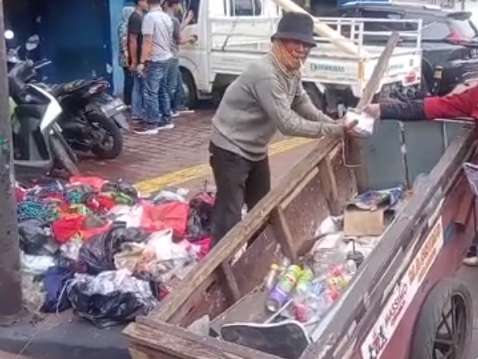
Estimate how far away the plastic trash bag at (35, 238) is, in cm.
422.7
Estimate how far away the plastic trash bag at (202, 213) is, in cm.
472.3
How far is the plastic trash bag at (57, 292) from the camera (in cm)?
390.6
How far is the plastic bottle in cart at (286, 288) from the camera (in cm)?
294.1
